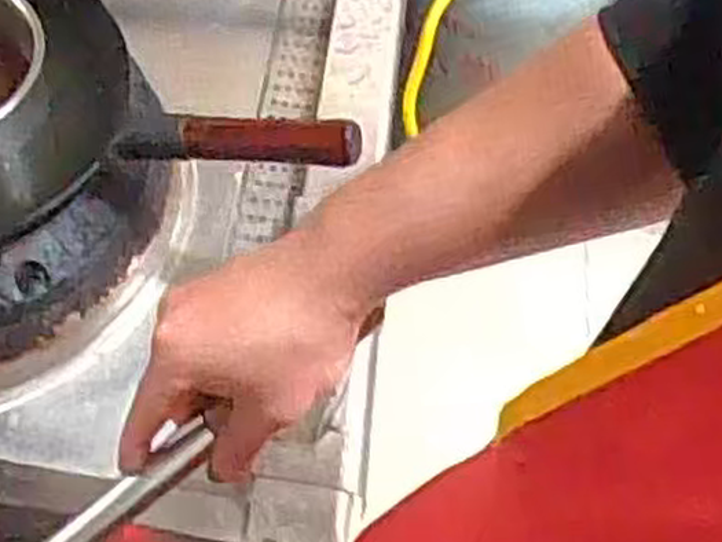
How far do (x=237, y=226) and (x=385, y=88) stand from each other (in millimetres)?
211

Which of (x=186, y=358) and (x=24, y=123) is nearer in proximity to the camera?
(x=186, y=358)

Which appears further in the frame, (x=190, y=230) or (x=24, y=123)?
(x=190, y=230)

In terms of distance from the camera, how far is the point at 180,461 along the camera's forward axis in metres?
0.559

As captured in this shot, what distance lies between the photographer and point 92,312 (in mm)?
846

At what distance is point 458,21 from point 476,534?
130.3 cm

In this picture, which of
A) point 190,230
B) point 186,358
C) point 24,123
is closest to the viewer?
point 186,358

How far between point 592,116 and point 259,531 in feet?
1.311

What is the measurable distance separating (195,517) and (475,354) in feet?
0.922

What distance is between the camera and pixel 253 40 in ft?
3.692

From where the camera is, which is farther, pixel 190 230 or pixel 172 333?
pixel 190 230

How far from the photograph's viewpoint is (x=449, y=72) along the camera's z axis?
158.4 centimetres

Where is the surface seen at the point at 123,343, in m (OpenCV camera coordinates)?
(-0.198, 0.060, 0.858)

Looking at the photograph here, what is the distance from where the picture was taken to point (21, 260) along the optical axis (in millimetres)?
794

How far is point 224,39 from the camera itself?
1121 mm

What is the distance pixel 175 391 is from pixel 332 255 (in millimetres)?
104

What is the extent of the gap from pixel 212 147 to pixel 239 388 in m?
0.306

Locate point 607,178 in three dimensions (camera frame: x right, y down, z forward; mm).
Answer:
(110, -43, 493)

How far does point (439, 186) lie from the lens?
501 mm

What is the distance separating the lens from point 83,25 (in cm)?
92.0

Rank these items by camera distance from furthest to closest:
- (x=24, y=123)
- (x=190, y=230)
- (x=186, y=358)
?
1. (x=190, y=230)
2. (x=24, y=123)
3. (x=186, y=358)

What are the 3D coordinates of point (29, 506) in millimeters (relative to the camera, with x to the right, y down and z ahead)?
(-240, 171, 748)

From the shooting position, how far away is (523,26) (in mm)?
1599
